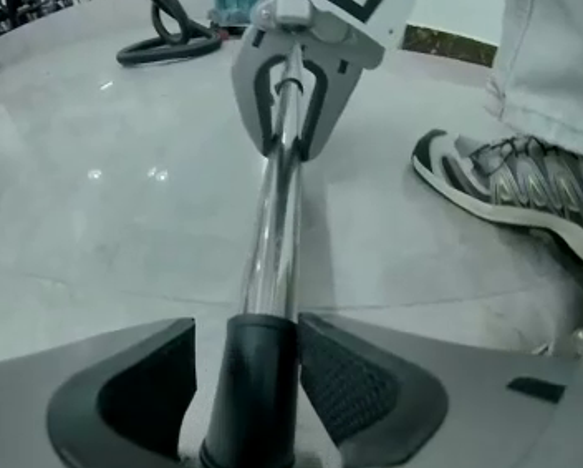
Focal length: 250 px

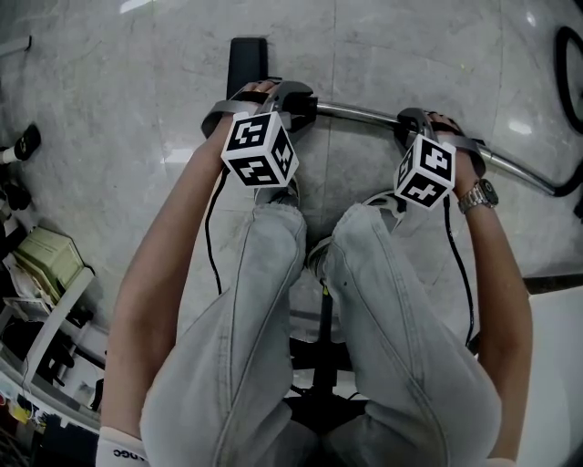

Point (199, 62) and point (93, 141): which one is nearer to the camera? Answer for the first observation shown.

Point (93, 141)

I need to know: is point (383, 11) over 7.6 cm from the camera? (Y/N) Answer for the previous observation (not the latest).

Y

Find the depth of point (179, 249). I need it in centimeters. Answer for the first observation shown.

20.5 cm

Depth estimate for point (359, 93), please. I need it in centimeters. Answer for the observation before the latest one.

43.2 cm

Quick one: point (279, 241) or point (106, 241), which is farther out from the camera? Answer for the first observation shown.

Point (106, 241)

